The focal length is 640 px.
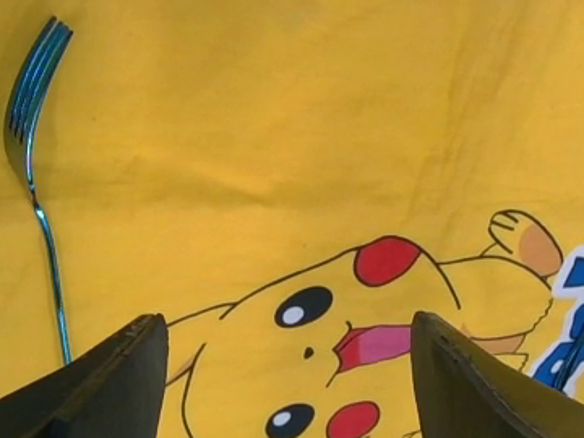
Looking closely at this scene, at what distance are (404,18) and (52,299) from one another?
176 millimetres

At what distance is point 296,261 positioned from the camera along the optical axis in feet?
0.944

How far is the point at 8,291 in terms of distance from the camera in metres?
0.240

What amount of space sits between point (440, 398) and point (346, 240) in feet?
0.580

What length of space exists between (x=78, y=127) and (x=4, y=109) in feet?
0.080

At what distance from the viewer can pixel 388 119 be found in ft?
0.877

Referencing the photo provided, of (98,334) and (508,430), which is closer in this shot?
(508,430)

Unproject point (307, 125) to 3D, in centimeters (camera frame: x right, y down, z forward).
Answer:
(0.6, -3.7, 25.4)

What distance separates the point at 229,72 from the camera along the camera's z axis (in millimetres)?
230

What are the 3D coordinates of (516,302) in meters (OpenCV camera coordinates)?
(0.131, 0.049, 0.368)

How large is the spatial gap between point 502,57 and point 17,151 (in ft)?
0.647

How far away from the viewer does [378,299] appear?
1.050ft

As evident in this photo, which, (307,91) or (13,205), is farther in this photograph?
(307,91)

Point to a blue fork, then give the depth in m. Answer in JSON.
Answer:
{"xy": [25, 122], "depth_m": 0.201}

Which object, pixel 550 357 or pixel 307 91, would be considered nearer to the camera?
pixel 307 91

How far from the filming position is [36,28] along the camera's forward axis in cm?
19.8

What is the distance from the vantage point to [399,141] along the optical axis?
27.6cm

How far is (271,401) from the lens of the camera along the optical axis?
332mm
